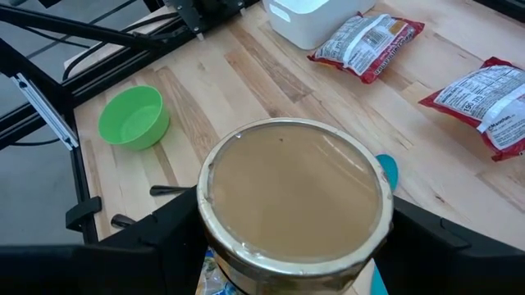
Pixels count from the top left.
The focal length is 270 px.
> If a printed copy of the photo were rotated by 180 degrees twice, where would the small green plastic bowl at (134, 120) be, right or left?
Left
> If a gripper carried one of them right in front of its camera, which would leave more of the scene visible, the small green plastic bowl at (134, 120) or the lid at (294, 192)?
The lid
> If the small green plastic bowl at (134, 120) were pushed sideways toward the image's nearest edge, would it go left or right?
Left
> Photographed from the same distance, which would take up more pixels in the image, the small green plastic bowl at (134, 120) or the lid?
The small green plastic bowl
